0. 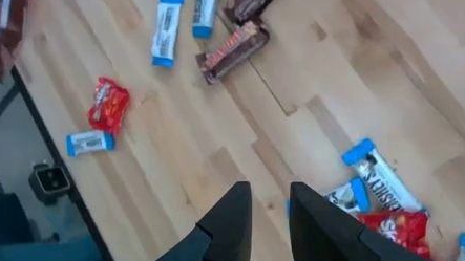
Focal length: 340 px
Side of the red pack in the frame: left.
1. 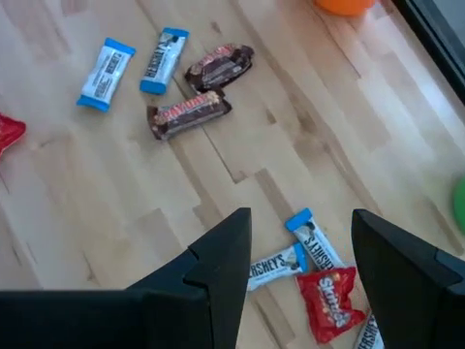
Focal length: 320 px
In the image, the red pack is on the right.
